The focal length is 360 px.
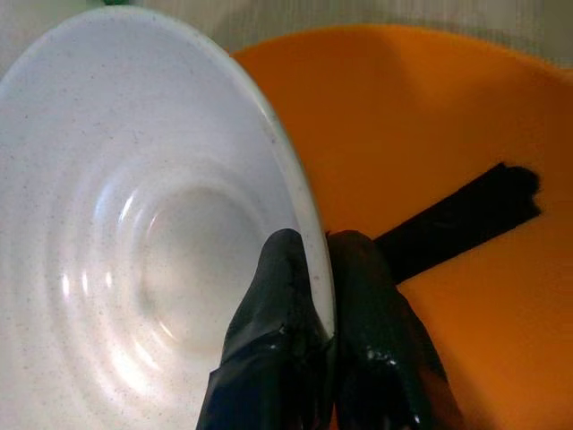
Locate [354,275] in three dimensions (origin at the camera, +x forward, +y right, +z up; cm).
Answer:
(6.9, 1.3, -1.2)

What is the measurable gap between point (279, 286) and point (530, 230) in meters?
0.080

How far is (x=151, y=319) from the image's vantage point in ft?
0.490

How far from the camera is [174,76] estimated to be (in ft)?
0.355

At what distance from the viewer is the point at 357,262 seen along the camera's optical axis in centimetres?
7.2

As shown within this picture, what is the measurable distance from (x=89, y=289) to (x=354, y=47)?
14.5 centimetres

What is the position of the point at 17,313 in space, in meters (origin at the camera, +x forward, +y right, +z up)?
(0.150, -0.112, -0.042)

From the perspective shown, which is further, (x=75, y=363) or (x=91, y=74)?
(x=75, y=363)

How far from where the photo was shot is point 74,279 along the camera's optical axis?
0.510ft

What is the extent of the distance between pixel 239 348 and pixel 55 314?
131 mm

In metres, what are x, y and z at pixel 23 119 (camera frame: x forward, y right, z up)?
(0.129, -0.094, 0.033)

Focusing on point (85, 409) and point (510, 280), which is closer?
point (510, 280)

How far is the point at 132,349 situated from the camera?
0.491 ft

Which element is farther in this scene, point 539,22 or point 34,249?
point 34,249

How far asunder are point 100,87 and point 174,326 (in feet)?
0.305

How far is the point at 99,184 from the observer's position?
14.8 cm

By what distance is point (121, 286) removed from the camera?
0.154 metres

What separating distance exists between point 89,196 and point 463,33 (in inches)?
6.04

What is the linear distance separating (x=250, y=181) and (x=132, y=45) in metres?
0.052

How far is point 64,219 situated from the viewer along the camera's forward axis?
0.498ft

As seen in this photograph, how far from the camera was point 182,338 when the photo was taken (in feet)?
0.470
